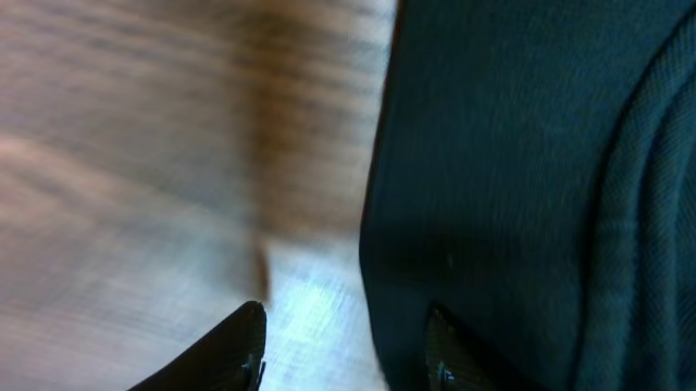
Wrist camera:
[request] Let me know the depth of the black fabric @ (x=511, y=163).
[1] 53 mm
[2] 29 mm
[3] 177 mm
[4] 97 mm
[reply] 4
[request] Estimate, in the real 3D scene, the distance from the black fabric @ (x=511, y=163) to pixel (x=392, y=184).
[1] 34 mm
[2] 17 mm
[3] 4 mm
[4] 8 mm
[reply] 1
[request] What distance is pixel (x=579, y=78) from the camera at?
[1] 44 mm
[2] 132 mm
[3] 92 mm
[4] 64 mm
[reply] 3
